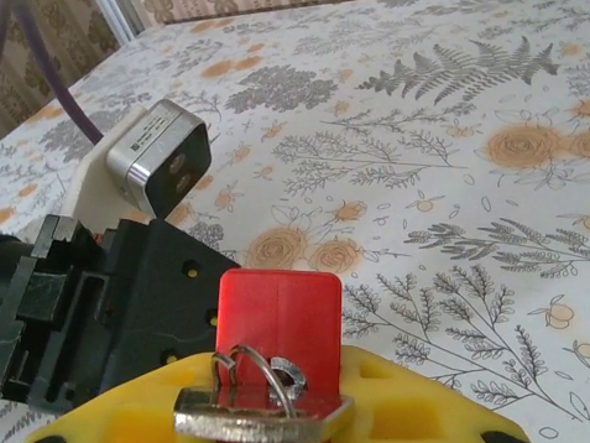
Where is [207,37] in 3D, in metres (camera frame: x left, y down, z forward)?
(0.123, -0.259, 0.661)

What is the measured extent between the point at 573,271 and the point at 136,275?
0.208 meters

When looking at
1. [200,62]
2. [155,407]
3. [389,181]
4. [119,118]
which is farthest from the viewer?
[200,62]

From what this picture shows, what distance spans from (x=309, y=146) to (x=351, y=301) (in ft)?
0.523

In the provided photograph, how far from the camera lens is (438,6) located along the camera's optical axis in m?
0.505

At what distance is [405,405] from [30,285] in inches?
4.81

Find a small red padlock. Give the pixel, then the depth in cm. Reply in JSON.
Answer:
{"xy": [278, 314], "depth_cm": 8.0}

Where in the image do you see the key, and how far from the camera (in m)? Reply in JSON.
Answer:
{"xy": [260, 422], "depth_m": 0.057}

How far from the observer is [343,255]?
296 mm

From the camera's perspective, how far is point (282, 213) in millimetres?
341

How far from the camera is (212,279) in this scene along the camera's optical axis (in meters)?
0.153

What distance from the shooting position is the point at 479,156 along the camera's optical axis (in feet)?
1.058

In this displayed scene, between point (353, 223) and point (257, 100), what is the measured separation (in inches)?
8.49

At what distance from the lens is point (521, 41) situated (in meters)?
0.408

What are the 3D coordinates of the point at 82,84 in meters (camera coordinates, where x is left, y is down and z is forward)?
(0.313, -0.201, 0.682)

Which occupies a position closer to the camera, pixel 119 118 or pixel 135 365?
pixel 135 365

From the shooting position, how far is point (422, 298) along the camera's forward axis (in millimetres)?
258

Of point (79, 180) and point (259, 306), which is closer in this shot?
point (259, 306)

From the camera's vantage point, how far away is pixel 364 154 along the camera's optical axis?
0.361m
